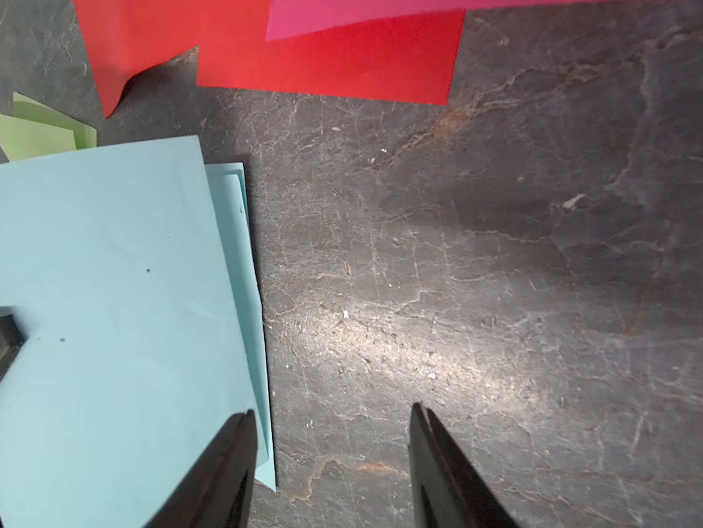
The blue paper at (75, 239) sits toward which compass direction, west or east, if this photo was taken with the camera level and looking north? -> west
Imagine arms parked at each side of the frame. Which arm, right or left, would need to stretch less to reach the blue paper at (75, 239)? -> left
